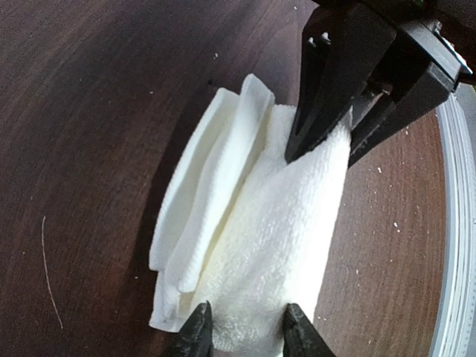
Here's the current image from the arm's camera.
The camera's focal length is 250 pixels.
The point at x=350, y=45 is 8.5 cm above the table.
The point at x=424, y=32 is 10.7 cm above the table.
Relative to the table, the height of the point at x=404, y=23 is 10.4 cm.
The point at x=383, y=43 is 9.4 cm above the table.
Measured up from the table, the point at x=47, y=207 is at 0.0 cm.
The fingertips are 3.0 cm off the table.
